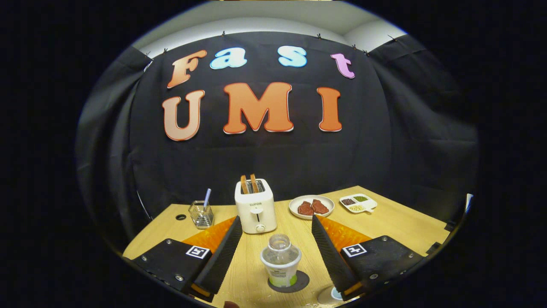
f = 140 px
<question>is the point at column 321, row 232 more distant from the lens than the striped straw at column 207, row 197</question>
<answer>No</answer>
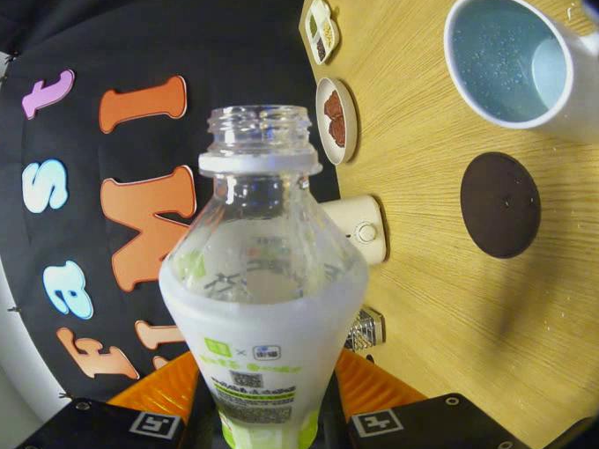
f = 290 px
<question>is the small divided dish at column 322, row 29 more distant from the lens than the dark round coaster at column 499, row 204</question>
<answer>Yes</answer>
